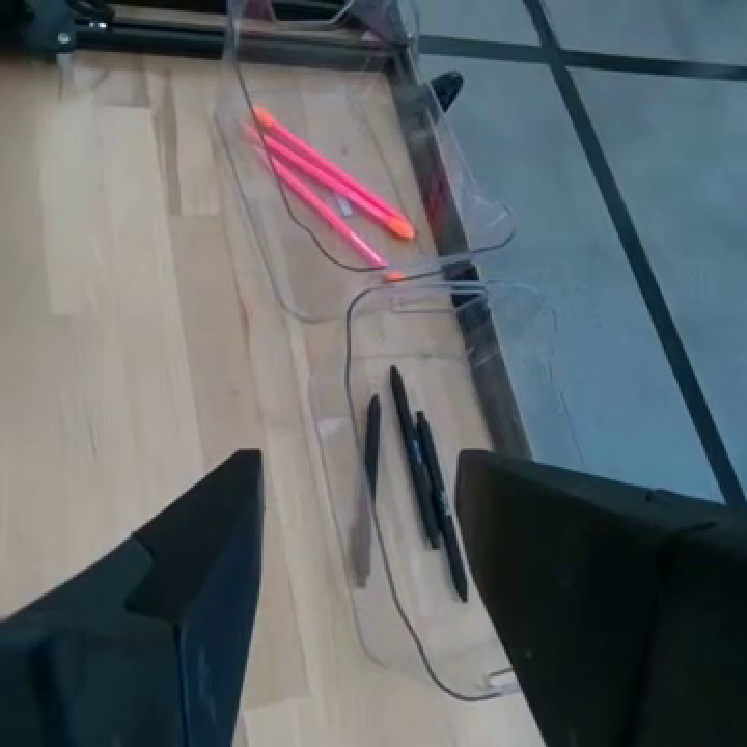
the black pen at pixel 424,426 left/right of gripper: right
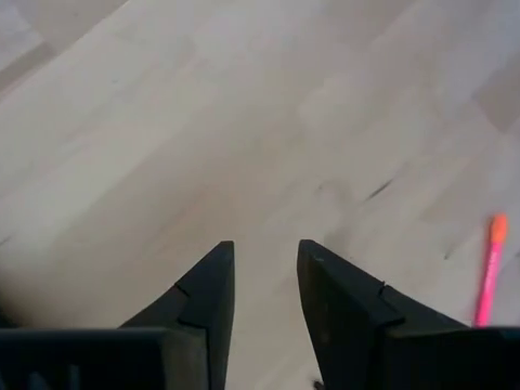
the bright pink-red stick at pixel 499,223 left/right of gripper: right
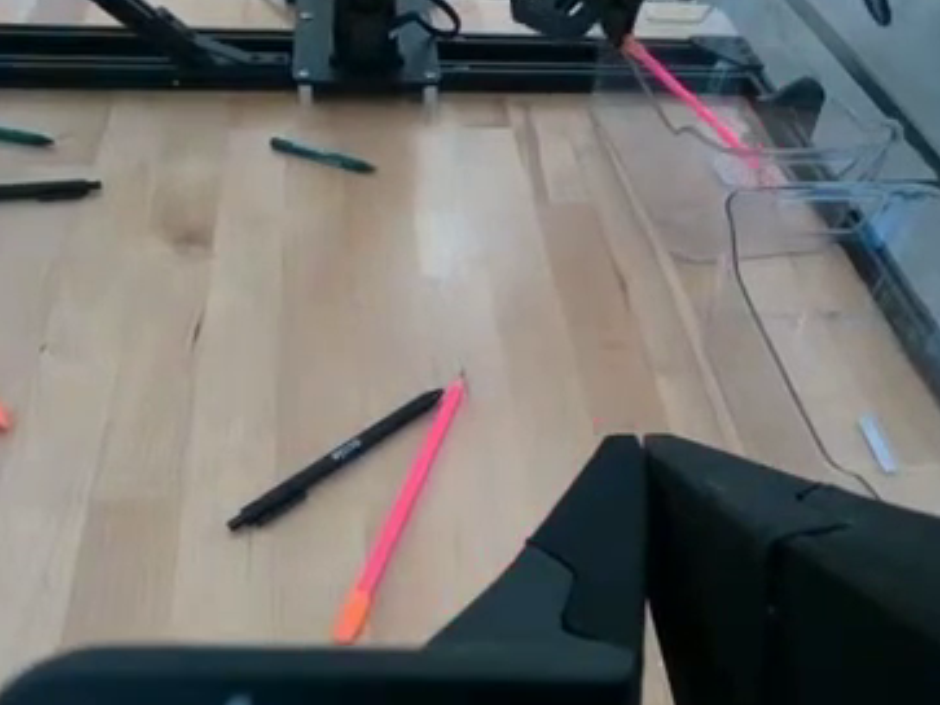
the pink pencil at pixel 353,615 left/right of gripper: left
